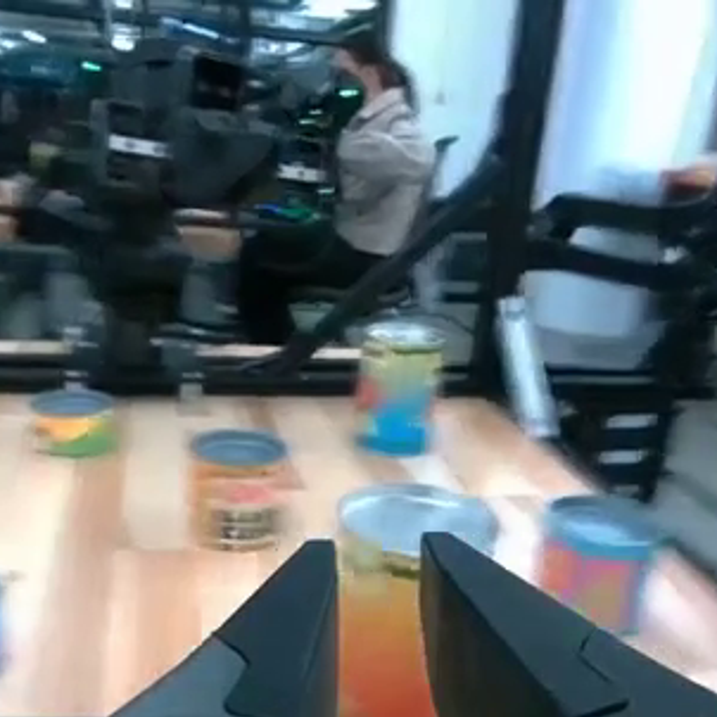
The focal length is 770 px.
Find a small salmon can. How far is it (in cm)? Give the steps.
Position in the image: (599, 547)
Endpoints: (542, 543), (649, 574)
Span in pixels = √((649 − 542)² + (574 − 543)²) = 111 px
Real span ≈ 5.8 cm
Distance = focal length × real span / span in pixels = 770 × 5.8 / 111 = 40.2 cm
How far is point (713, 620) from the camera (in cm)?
45.2
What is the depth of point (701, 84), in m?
3.121
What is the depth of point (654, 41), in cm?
310.5
